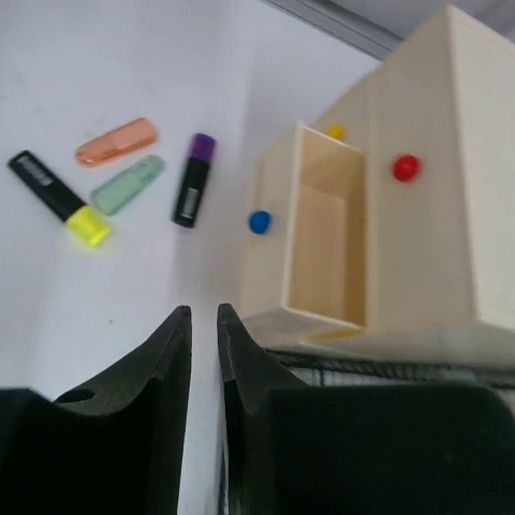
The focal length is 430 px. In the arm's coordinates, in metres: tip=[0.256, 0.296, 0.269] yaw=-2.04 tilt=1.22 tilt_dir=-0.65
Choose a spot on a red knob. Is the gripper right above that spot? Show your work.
Red knob: at (407, 165)
Going straight down, the gripper lands at: (86, 362)
Gap right in the image ≈ 0.164 m
Gap up in the image ≈ 0.118 m
Image right, in the arm's axes = (cos(yaw), sin(yaw)) = (cos(-2.04), sin(-2.04)) = (-0.452, -0.892)
Image up, in the arm's axes = (-sin(yaw), cos(yaw)) = (0.892, -0.452)
Move = gap right × image right + gap up × image up = 0.164 × (-0.452, -0.892) + 0.118 × (0.892, -0.452) = (0.031, -0.200) m
New position = tip + move = (0.256, 0.296) + (0.031, -0.200) = (0.287, 0.096) m
Length of the move = √(0.031² + (-0.200)²) = 0.202 m
Lined up (within 0.02 m)? 0.202 ≥ 0.02, so no
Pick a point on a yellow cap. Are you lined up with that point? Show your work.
Yellow cap: at (85, 222)
Going straight down, the gripper lands at: (86, 362)
Gap right in the image ≈ -0.013 m
Gap up in the image ≈ 0.119 m
Image right, in the arm's axes = (cos(yaw), sin(yaw)) = (cos(-2.04), sin(-2.04)) = (-0.452, -0.892)
Image up, in the arm's axes = (-sin(yaw), cos(yaw)) = (0.892, -0.452)
Move = gap right × image right + gap up × image up = -0.013 × (-0.452, -0.892) + 0.119 × (0.892, -0.452) = (0.112, -0.042) m
New position = tip + move = (0.256, 0.296) + (0.112, -0.042) = (0.368, 0.254) m
Length of the move = √(0.112² + (-0.042)²) = 0.120 m
Lined up (within 0.02 m)? 0.120 ≥ 0.02, so no
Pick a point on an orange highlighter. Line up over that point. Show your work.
Orange highlighter: at (135, 134)
Going straight down, the gripper lands at: (86, 362)
Gap right in the image ≈ 0.027 m
Gap up in the image ≈ 0.220 m
Image right, in the arm's axes = (cos(yaw), sin(yaw)) = (cos(-2.04), sin(-2.04)) = (-0.452, -0.892)
Image up, in the arm's axes = (-sin(yaw), cos(yaw)) = (0.892, -0.452)
Move = gap right × image right + gap up × image up = 0.027 × (-0.452, -0.892) + 0.220 × (0.892, -0.452) = (0.184, -0.124) m
New position = tip + move = (0.256, 0.296) + (0.184, -0.124) = (0.440, 0.172) m
Length of the move = √(0.184² + (-0.124)²) = 0.222 m
Lined up before the move (within 0.02 m)? 0.222 ≥ 0.02, so no
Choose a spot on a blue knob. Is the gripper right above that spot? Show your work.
Blue knob: at (259, 220)
Going straight down, the gripper lands at: (86, 362)
Gap right in the image ≈ 0.097 m
Gap up in the image ≈ 0.098 m
Image right, in the arm's axes = (cos(yaw), sin(yaw)) = (cos(-2.04), sin(-2.04)) = (-0.452, -0.892)
Image up, in the arm's axes = (-sin(yaw), cos(yaw)) = (0.892, -0.452)
Move = gap right × image right + gap up × image up = 0.097 × (-0.452, -0.892) + 0.098 × (0.892, -0.452) = (0.044, -0.131) m
New position = tip + move = (0.256, 0.296) + (0.044, -0.131) = (0.300, 0.165) m
Length of the move = √(0.044² + (-0.131)²) = 0.138 m
Lined up (within 0.02 m)? 0.138 ≥ 0.02, so no
